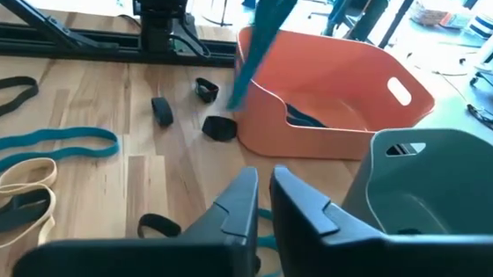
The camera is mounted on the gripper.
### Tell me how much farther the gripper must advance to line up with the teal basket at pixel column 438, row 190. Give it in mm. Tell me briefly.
Approx. 232 mm.

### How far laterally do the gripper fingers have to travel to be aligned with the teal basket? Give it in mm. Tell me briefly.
About 257 mm to the right, I think.

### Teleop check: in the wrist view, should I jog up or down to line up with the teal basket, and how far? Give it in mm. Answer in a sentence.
That's 154 mm down, gripper frame.

